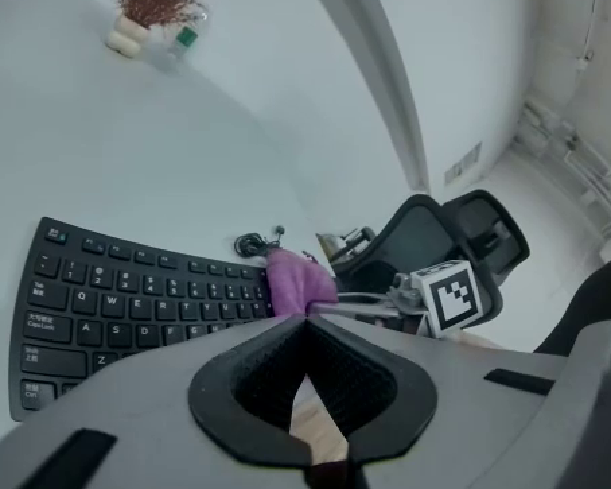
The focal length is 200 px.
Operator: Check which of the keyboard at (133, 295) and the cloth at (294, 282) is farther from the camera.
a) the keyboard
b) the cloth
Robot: b)
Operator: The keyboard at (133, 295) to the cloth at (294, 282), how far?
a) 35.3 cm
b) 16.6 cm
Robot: b)
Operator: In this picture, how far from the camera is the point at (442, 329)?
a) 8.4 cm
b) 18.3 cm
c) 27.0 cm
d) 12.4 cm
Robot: b)
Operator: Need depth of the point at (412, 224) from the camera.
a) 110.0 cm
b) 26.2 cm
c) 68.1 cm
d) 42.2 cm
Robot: c)
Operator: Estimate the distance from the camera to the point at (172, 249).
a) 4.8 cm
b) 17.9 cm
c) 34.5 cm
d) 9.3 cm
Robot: b)
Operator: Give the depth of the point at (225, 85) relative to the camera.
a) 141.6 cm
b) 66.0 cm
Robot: b)
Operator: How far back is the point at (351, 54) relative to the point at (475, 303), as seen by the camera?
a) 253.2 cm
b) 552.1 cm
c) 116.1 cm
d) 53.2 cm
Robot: d)
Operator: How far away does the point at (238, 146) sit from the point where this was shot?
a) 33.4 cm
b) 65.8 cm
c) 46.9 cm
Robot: c)
